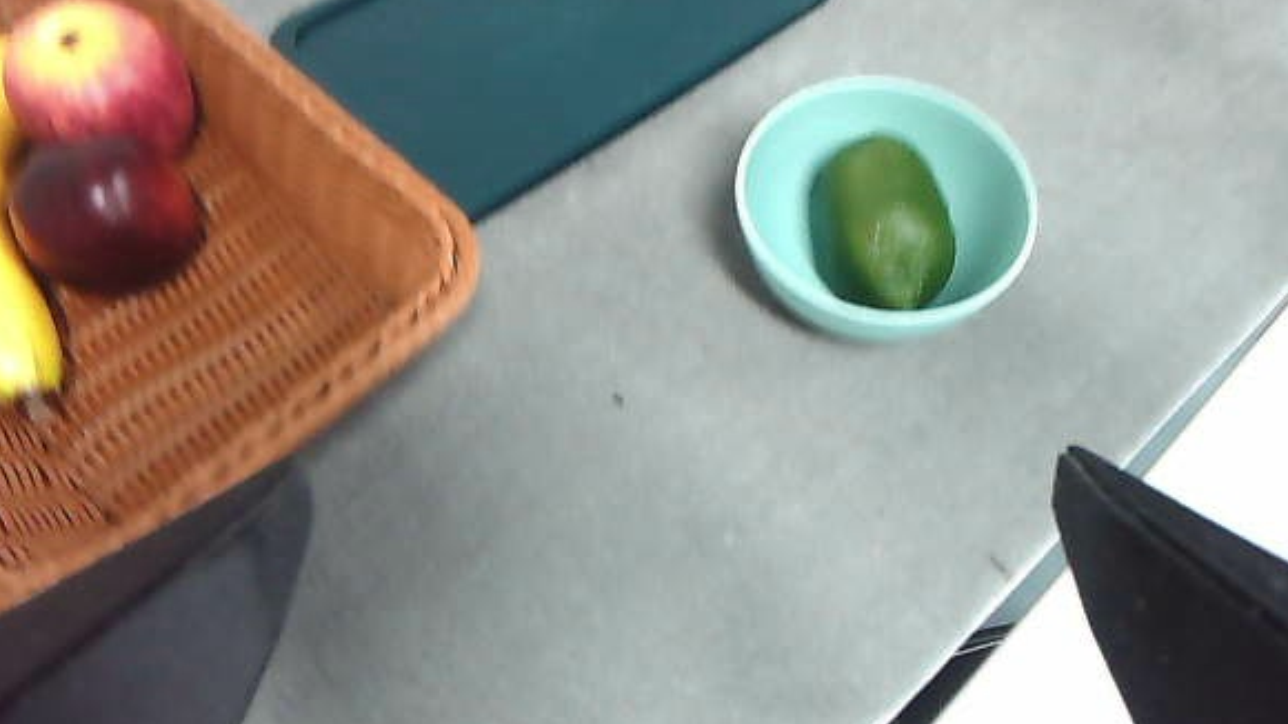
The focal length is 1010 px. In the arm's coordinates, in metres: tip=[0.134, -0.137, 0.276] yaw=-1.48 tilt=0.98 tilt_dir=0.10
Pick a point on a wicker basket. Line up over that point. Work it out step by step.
Wicker basket: at (338, 260)
Spot straight below the gripper: below the picture
Error right in the picture ≈ -0.153 m
Error up in the picture ≈ 0.196 m
Picture right, in the arm's axes = (cos(yaw), sin(yaw)) = (cos(-1.48), sin(-1.48)) = (0.091, -0.996)
Picture up, in the arm's axes = (-sin(yaw), cos(yaw)) = (0.996, 0.091)
Move = error right * picture right + error up * picture up = -0.153 * (0.091, -0.996) + 0.196 * (0.996, 0.091) = (0.181, 0.170) m
Target = tip + move = (0.134, -0.137) + (0.181, 0.170) = (0.315, 0.033) m
Length of the move = sqrt(0.181^2 + 0.170^2) = 0.248 m
Lined up to begin with (within 0.02 m)? 0.248 >= 0.02, so no
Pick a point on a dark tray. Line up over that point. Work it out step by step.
Dark tray: at (525, 38)
Spot straight below the gripper: below the picture
Error right in the picture ≈ -0.086 m
Error up in the picture ≈ 0.331 m
Picture right, in the arm's axes = (cos(yaw), sin(yaw)) = (cos(-1.48), sin(-1.48)) = (0.091, -0.996)
Picture up, in the arm's axes = (-sin(yaw), cos(yaw)) = (0.996, 0.091)
Move = error right * picture right + error up * picture up = -0.086 * (0.091, -0.996) + 0.331 * (0.996, 0.091) = (0.322, 0.116) m
Target = tip + move = (0.134, -0.137) + (0.322, 0.116) = (0.456, -0.021) m
Length of the move = sqrt(0.322^2 + 0.116^2) = 0.342 m
Lined up to begin with (within 0.02 m)? 0.342 >= 0.02, so no
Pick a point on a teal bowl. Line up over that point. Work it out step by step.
Teal bowl: at (984, 176)
Spot straight below the gripper: below the picture
Error right in the picture ≈ 0.123 m
Error up in the picture ≈ 0.224 m
Picture right, in the arm's axes = (cos(yaw), sin(yaw)) = (cos(-1.48), sin(-1.48)) = (0.091, -0.996)
Picture up, in the arm's axes = (-sin(yaw), cos(yaw)) = (0.996, 0.091)
Move = error right * picture right + error up * picture up = 0.123 * (0.091, -0.996) + 0.224 * (0.996, 0.091) = (0.234, -0.102) m
Target = tip + move = (0.134, -0.137) + (0.234, -0.102) = (0.368, -0.239) m
Length of the move = sqrt(0.234^2 + (-0.102)^2) = 0.255 m
Lined up to begin with (within 0.02 m)? 0.255 >= 0.02, so no
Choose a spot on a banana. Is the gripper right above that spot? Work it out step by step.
Banana: at (12, 354)
Spot straight below the gripper: below the picture
Error right in the picture ≈ -0.251 m
Error up in the picture ≈ 0.133 m
Picture right, in the arm's axes = (cos(yaw), sin(yaw)) = (cos(-1.48), sin(-1.48)) = (0.091, -0.996)
Picture up, in the arm's axes = (-sin(yaw), cos(yaw)) = (0.996, 0.091)
Move = error right * picture right + error up * picture up = -0.251 * (0.091, -0.996) + 0.133 * (0.996, 0.091) = (0.110, 0.262) m
Target = tip + move = (0.134, -0.137) + (0.110, 0.262) = (0.244, 0.125) m
Length of the move = sqrt(0.110^2 + 0.262^2) = 0.284 m
Lined up (within 0.02 m)? 0.284 >= 0.02, so no
